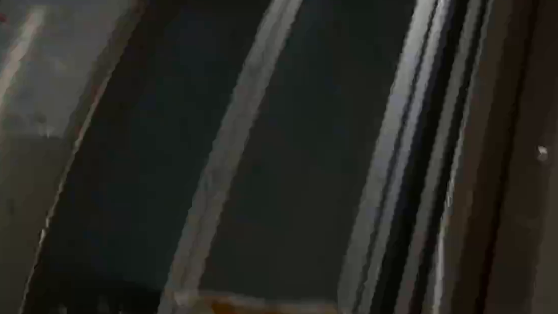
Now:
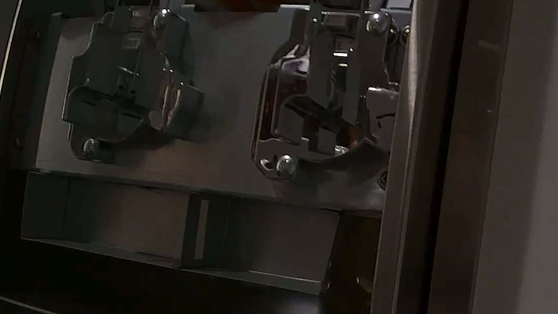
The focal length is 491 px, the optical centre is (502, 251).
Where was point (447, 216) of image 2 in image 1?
out of view
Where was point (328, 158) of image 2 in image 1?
out of view
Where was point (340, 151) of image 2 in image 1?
out of view
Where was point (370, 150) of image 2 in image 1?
out of view
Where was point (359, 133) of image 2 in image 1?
out of view
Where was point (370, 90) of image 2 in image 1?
out of view
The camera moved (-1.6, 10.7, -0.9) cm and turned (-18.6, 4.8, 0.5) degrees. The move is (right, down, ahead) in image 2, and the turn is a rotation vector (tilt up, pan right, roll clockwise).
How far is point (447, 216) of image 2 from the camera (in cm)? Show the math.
Match in image 1: out of view, so can't triangulate
Estimated depth ≈ 24.9 cm
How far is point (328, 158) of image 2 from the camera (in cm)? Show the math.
Match in image 1: out of view, so can't triangulate
Estimated depth ≈ 22.5 cm
